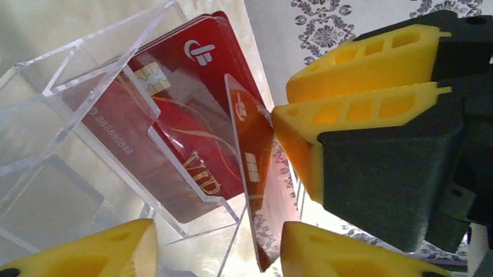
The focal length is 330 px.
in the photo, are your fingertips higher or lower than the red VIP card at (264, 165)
lower

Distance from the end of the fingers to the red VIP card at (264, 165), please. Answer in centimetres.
3.9

